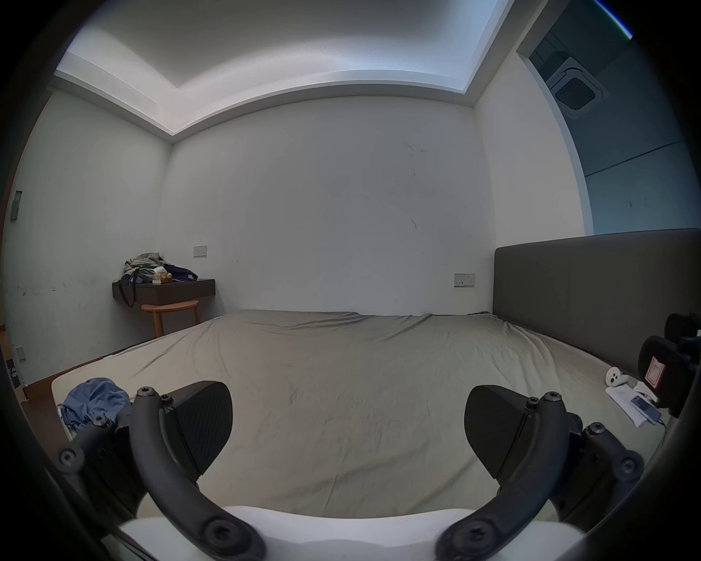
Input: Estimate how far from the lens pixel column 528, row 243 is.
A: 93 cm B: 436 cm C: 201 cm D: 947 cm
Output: A: 93 cm
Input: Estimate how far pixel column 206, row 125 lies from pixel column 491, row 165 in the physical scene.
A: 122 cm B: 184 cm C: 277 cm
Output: C: 277 cm
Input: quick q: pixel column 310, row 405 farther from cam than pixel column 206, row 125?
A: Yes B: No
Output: B: No
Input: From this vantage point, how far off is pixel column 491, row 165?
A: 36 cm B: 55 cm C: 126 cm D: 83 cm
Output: C: 126 cm
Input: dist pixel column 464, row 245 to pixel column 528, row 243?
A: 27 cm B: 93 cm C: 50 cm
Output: C: 50 cm
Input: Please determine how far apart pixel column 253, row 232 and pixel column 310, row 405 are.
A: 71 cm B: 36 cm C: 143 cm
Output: C: 143 cm
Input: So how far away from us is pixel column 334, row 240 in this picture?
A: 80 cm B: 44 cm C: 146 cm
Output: C: 146 cm
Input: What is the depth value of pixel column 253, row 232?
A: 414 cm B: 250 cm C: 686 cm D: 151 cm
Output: D: 151 cm
